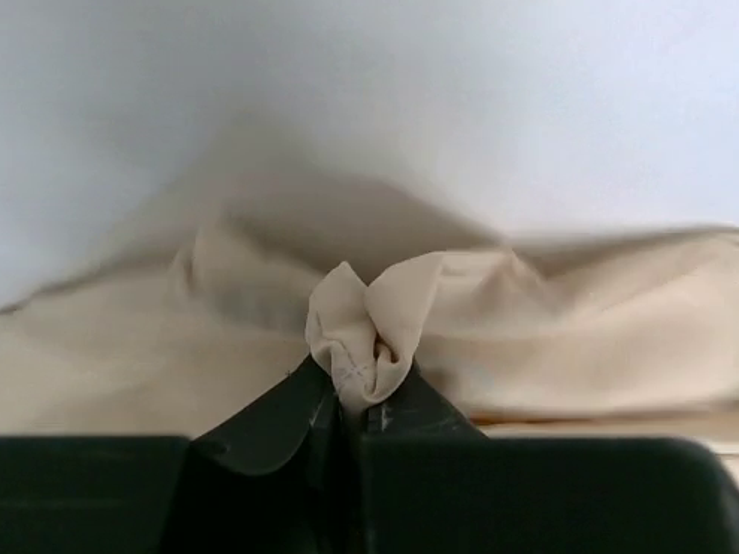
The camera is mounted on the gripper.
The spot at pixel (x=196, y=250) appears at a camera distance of 6.1 in.
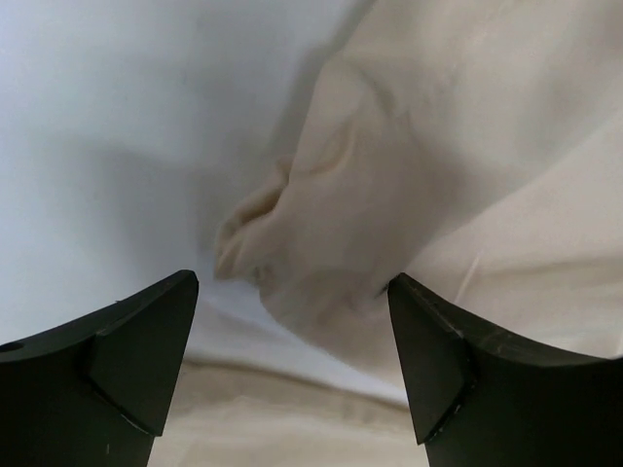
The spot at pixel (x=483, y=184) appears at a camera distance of 4.8 in.
